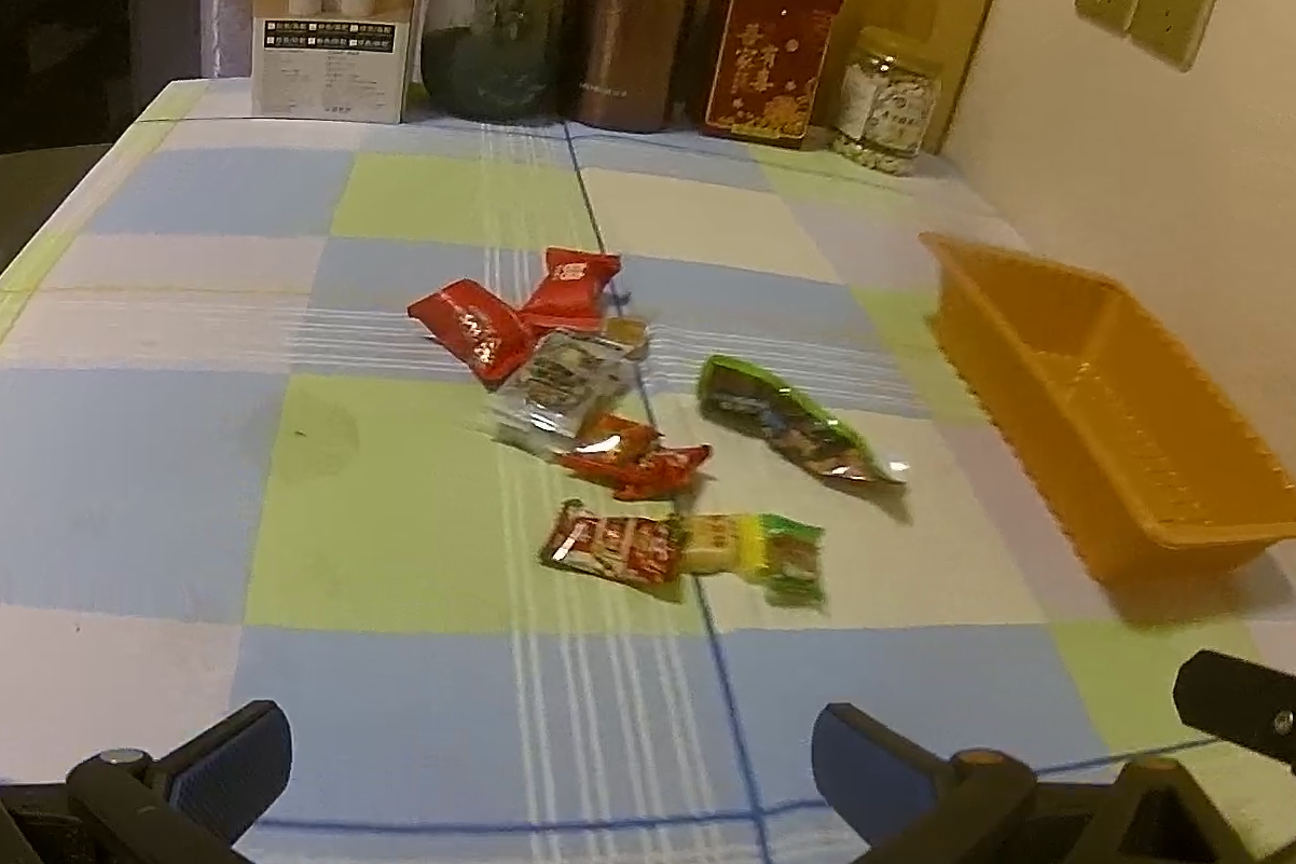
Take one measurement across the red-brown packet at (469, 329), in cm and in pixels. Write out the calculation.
True size ≈ 3.6 cm
Endpoints: (450, 351), (499, 297)
Size in pixels = √((499 − 450)² + (351 − 297)²) = 73 px
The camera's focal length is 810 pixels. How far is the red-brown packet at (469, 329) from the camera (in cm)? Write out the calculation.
Depth = focal length × true size / size in pixels = 810 × 3.6 / 73 = 39.9 cm
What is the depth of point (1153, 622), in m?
0.33
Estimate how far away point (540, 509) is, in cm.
33.6
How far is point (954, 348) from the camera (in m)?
0.46
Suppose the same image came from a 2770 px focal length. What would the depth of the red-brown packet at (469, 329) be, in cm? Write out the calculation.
Depth = focal length × true size / size in pixels = 2770 × 3.6 / 73 = 136.6 cm
